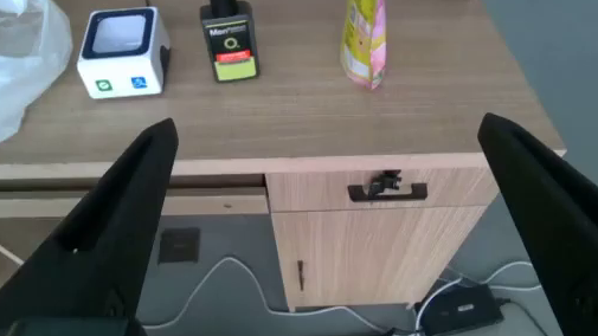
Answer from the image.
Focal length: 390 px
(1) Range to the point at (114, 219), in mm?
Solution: about 85 mm
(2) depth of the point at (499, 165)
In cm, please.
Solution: about 11.2 cm
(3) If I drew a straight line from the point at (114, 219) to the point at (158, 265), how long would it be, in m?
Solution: about 1.055 m
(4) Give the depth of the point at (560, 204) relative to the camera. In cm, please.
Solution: about 8.5 cm
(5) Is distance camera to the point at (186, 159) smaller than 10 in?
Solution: no
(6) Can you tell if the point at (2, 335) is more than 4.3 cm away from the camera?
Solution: yes
